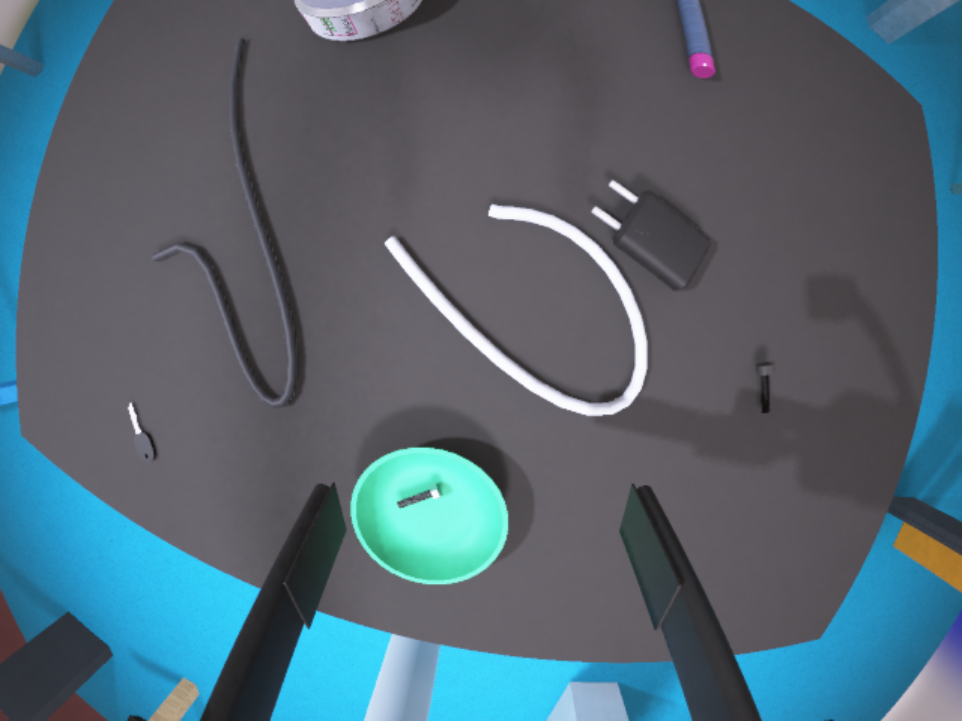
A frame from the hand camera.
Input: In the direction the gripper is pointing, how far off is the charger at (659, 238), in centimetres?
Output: approximately 11.7 cm
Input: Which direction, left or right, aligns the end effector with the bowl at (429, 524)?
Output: left
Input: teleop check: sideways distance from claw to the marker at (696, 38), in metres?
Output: right by 0.137 m
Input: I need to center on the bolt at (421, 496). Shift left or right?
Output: left
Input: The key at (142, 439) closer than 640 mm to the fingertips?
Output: yes
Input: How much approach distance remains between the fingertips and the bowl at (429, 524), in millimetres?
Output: approximately 92 mm
